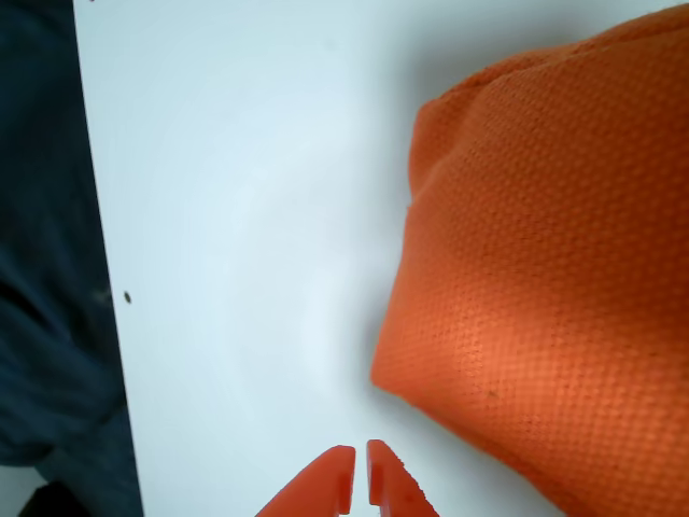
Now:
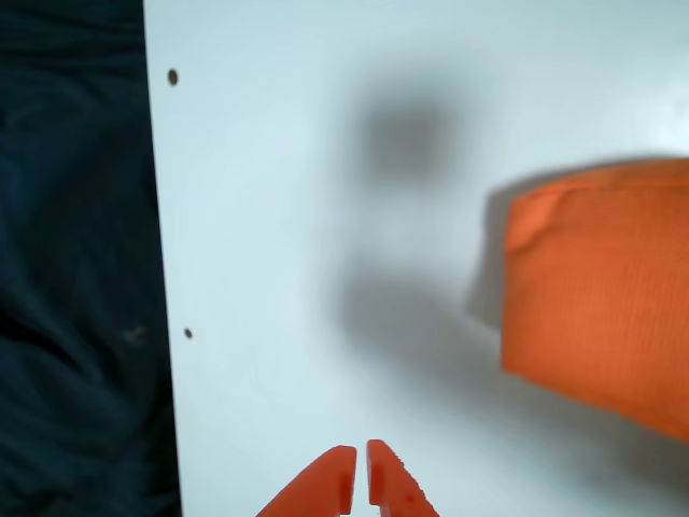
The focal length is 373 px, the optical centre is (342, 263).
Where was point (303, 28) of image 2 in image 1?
out of view
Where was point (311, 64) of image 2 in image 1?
out of view
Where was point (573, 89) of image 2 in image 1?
out of view
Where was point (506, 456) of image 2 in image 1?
out of view
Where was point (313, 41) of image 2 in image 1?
out of view
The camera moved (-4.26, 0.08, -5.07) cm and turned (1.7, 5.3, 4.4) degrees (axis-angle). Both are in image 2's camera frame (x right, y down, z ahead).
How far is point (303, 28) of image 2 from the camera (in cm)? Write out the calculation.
In image 1: out of view, so can't triangulate
Depth ≈ 15.1 cm
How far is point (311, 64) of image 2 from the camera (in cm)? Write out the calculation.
In image 1: out of view, so can't triangulate
Depth ≈ 15.4 cm
